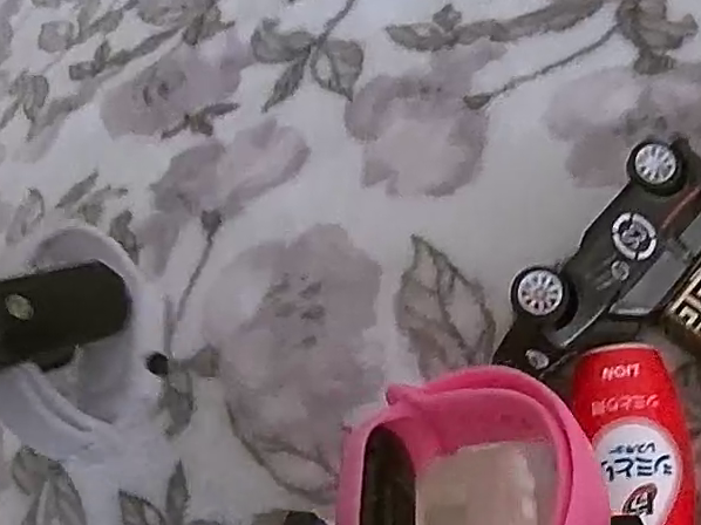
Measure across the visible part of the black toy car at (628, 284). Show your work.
True size ≈ 2.4 cm
Edges: (581, 242), (658, 312)
Size in the image = √((658 - 581)² + (312 - 242)²) = 104 px
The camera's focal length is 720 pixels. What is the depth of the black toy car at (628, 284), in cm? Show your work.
Distance = focal length · true size / size in the image = 720 · 2.4 / 104 = 16.6 cm
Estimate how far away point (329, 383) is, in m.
0.202
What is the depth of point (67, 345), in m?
0.139
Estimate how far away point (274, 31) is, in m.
0.275
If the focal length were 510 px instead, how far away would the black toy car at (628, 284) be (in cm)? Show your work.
Distance = focal length · true size / size in the image = 510 · 2.4 / 104 = 11.8 cm
